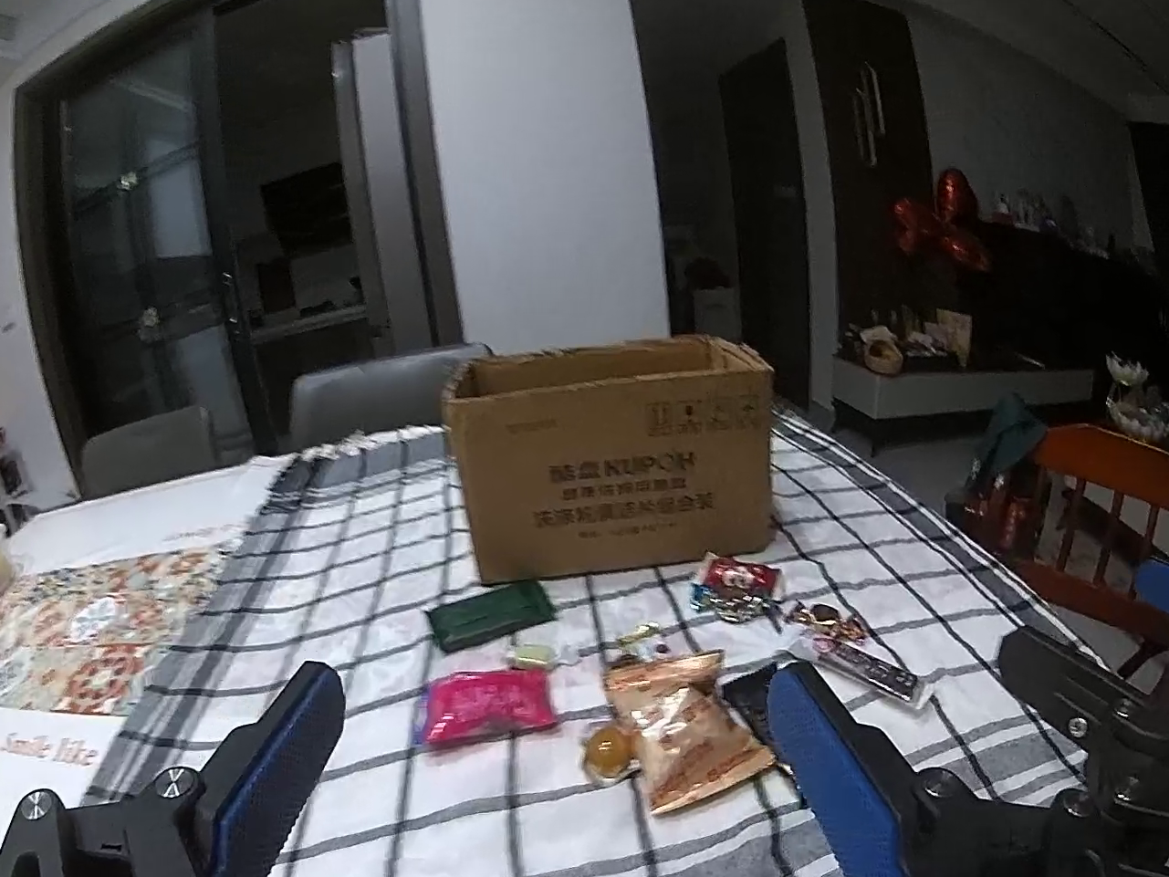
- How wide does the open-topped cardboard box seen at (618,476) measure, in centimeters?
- approximately 23 centimeters
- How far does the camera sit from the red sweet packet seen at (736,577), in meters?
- approximately 0.39 meters
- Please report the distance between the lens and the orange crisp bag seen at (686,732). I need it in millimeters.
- approximately 256 millimeters
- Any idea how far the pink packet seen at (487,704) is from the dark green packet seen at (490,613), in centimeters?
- approximately 10 centimeters
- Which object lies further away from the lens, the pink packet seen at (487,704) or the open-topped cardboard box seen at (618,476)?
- the open-topped cardboard box
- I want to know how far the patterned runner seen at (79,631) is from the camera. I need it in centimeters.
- approximately 43 centimeters
